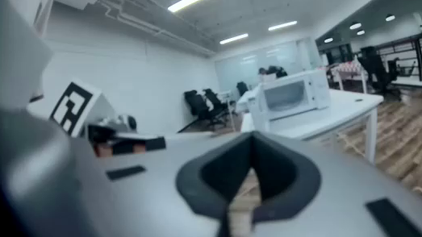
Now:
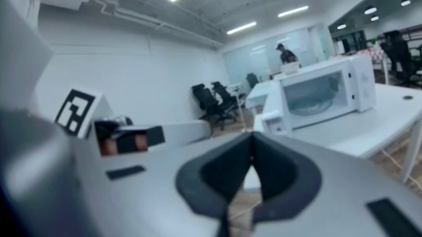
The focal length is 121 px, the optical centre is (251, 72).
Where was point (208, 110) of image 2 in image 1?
[199, 115]
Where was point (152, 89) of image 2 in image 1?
[147, 93]
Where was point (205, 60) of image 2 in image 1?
[197, 67]
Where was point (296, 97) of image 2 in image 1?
[277, 100]
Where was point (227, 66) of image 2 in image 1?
[218, 74]
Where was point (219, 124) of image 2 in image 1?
[209, 128]
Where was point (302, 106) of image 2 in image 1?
[279, 105]
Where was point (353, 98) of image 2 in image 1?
[313, 99]
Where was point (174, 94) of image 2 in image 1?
[167, 99]
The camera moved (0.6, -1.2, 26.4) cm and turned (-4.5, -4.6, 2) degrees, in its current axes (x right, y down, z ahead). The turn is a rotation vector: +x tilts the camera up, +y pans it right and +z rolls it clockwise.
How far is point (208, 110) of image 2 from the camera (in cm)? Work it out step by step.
Match in image 1: (199, 115)
Lens distortion: too large to triangulate
Depth by eye: about 288.1 cm
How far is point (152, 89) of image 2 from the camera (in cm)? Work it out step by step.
Match in image 1: (147, 93)
Lens distortion: too large to triangulate
Depth by eye: about 234.2 cm
